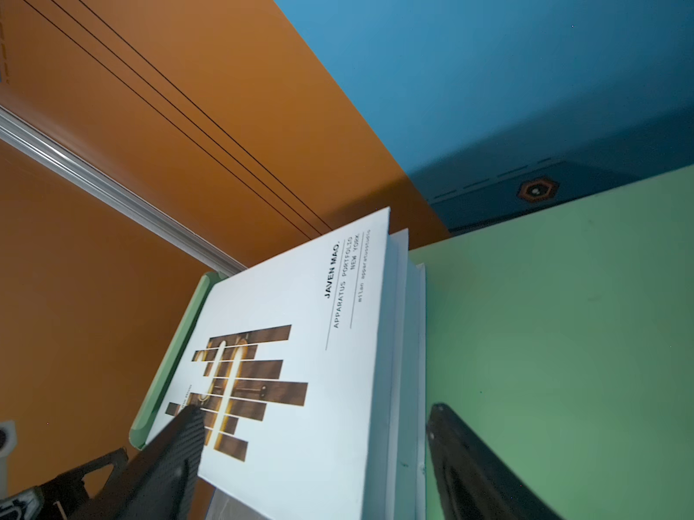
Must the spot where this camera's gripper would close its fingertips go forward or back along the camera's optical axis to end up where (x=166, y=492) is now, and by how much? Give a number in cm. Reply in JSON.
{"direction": "back", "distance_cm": 2.4}

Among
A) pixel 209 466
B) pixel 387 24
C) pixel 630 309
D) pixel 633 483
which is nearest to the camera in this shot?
pixel 633 483

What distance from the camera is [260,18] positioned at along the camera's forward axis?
1.027 ft

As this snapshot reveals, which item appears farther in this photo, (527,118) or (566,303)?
(527,118)

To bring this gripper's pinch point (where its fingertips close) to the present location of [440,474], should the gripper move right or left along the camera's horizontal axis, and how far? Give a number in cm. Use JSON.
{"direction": "right", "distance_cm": 3.8}

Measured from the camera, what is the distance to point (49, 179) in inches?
22.54

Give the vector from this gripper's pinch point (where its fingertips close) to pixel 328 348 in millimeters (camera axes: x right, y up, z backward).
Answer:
(-2, -2, -86)

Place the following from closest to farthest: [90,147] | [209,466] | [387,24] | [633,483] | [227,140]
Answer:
[633,483], [209,466], [387,24], [227,140], [90,147]

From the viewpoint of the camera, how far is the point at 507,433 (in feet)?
0.55

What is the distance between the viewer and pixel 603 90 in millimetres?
322

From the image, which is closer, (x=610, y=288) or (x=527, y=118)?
(x=610, y=288)

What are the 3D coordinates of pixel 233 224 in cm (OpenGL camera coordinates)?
(-28.1, 8.1, -68.5)

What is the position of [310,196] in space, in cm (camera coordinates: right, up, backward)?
(-7.3, 11.1, -54.4)

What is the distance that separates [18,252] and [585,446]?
0.87 meters

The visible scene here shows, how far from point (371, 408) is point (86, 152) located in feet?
2.54

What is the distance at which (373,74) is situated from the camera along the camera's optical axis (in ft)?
1.12

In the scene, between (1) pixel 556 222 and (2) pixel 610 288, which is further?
(1) pixel 556 222

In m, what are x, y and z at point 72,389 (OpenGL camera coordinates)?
(-0.583, -0.258, -0.559)

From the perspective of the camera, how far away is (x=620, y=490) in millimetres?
136

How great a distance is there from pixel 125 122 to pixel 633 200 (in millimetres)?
667

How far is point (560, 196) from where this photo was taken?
433 mm

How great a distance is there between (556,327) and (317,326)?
0.14 metres

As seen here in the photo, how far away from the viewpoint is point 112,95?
0.43m

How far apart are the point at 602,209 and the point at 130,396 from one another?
860mm

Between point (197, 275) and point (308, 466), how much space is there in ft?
2.51

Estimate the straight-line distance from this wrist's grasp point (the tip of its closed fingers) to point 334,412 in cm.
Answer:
6.9

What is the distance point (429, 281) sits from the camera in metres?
0.25
